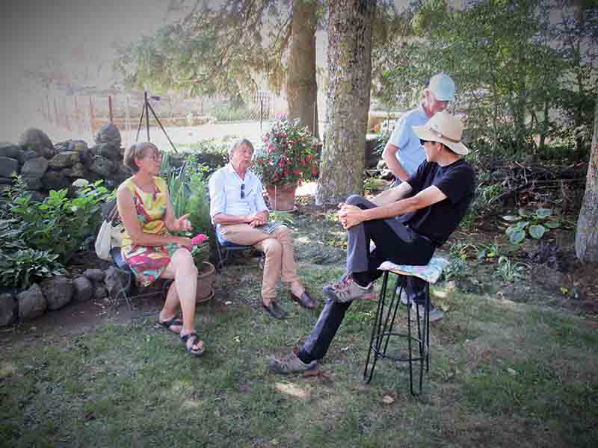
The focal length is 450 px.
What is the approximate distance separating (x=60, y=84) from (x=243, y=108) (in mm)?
6241

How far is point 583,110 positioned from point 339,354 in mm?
5369

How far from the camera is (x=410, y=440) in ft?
7.49

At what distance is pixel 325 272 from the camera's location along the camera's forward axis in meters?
4.45

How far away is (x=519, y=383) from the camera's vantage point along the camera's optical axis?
276 centimetres

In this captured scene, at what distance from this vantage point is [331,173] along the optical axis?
666cm

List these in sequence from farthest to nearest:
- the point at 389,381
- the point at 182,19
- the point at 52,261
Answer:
the point at 182,19
the point at 52,261
the point at 389,381

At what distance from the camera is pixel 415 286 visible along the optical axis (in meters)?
3.49

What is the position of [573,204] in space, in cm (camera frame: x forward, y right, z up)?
(577, 355, 26)

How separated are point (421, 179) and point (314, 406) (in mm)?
1492

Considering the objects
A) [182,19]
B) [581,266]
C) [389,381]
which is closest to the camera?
[389,381]

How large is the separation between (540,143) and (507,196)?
114 centimetres

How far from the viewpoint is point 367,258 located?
2510mm

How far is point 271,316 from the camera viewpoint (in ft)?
11.7

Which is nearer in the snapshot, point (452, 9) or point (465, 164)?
point (465, 164)

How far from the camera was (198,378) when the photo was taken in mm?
2744

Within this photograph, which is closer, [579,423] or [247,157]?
[579,423]

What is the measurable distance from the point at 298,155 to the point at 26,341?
4206mm

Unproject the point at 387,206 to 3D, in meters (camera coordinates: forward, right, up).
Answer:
(2.43, 0.48, 0.10)

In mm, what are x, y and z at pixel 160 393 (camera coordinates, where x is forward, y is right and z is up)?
(2594, -805, -988)

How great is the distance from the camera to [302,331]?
11.1ft

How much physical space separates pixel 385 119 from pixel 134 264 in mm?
9189

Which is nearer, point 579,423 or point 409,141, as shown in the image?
point 579,423
